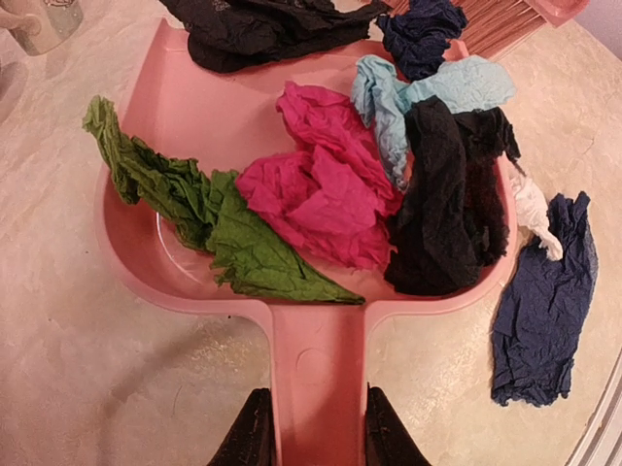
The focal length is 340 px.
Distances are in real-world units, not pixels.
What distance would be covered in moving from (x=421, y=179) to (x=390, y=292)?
38mm

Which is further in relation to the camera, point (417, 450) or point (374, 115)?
point (374, 115)

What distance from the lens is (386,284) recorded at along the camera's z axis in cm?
11.1

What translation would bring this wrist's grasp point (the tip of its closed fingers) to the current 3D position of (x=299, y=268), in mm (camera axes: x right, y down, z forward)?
(-5, -41, 4)

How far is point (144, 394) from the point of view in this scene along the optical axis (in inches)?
5.93

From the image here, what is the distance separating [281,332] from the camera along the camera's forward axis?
0.271ft

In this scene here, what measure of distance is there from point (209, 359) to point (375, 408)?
110mm

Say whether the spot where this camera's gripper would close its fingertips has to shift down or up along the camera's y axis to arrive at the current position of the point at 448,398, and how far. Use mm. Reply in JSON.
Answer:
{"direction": "down", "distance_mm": 36}

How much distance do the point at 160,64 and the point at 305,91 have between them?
0.229ft

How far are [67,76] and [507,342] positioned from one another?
0.38 m

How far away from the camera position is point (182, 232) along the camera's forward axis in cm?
10.5

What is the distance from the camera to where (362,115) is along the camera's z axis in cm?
11.2

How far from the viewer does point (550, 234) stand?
0.17 meters

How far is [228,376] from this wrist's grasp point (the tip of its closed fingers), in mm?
79

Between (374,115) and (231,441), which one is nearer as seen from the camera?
(231,441)

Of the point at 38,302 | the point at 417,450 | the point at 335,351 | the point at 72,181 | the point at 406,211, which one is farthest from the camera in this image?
the point at 72,181

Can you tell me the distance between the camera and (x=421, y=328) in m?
0.17

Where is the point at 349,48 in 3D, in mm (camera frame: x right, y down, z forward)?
(16, -77, 128)

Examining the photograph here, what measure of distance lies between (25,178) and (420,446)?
310mm

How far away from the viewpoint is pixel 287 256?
3.86 inches

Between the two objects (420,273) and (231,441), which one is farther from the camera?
(420,273)

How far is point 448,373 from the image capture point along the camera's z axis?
0.16 metres

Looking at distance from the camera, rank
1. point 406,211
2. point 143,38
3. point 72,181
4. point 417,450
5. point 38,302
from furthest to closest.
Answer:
point 143,38 > point 72,181 > point 38,302 > point 406,211 > point 417,450

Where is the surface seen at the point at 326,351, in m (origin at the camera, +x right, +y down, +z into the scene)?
(0.004, 0.030, 0.082)

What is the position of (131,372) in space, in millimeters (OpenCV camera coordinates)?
(-95, 73, 154)

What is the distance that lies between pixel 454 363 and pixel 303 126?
143 mm

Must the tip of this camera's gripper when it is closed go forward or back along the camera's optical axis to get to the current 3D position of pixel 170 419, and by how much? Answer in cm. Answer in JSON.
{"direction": "forward", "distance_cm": 5.3}
